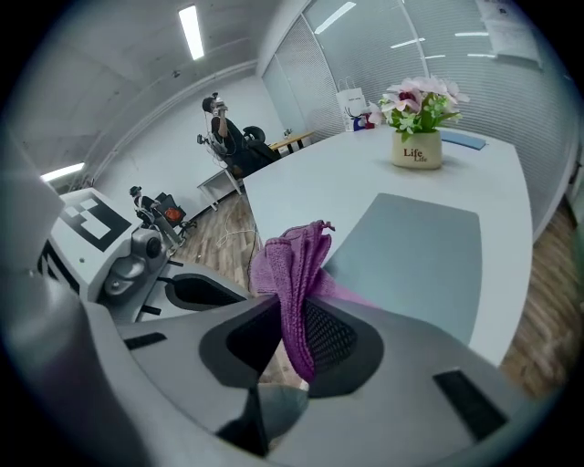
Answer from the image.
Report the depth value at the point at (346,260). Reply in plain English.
Relative to the camera, the point at (346,260) sits at a depth of 0.5 ft.

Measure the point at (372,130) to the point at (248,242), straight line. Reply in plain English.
From the point at (372,130) to the point at (248,242) it is 5.5 ft.

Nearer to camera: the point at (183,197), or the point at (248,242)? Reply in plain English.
For the point at (183,197) versus the point at (248,242), closer to the camera is the point at (248,242).

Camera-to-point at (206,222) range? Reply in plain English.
The scene depth at the point at (206,222) is 9.9 ft.

